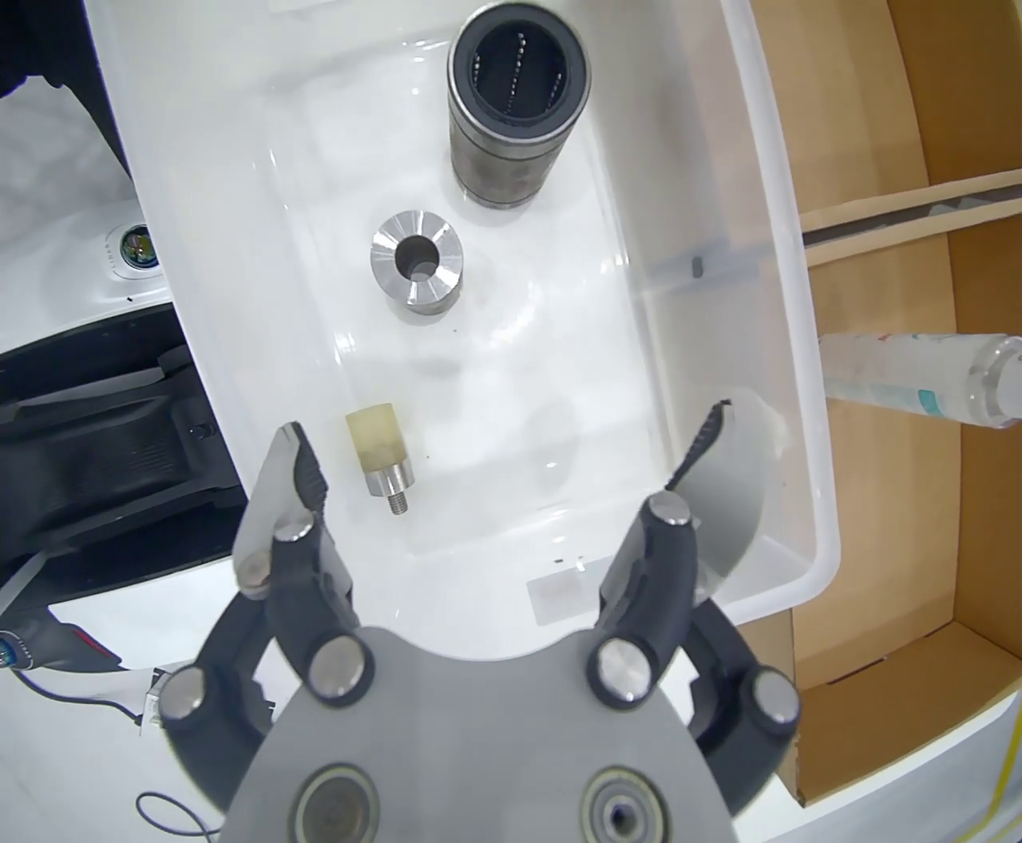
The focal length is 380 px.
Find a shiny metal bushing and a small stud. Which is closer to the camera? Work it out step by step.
Shiny metal bushing: pixel (415, 259), depth ~ 16.9 cm
Small stud: pixel (378, 453), depth ~ 20.9 cm
Depths: 16.9 < 20.9
Closer to the camera: shiny metal bushing
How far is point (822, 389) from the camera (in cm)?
12.7
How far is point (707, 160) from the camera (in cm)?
13.7
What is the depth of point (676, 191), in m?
0.160
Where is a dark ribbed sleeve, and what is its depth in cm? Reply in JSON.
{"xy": [516, 103], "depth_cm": 16.4}
